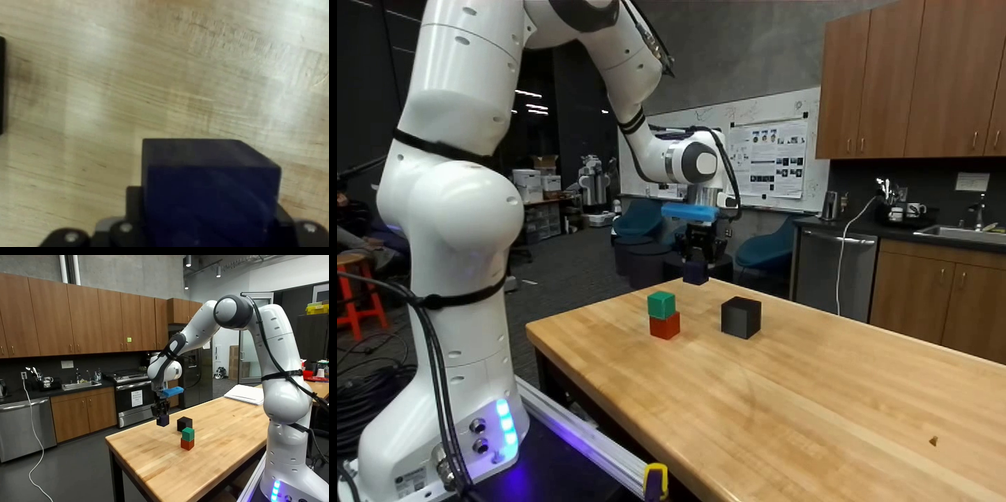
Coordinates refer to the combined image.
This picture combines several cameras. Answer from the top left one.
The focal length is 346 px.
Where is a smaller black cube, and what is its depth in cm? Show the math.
Position in the image: (209, 193)
Edges: (142, 209), (275, 213)
Size in pixels = √((275 - 142)² + (213 - 209)²) = 133 px
Actual size ≈ 5.1 cm
Depth = focal length × actual size / size in pixels = 346 × 5.1 / 133 = 13.3 cm
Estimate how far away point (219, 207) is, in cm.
13.2
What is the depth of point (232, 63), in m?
0.247
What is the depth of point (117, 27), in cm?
23.6
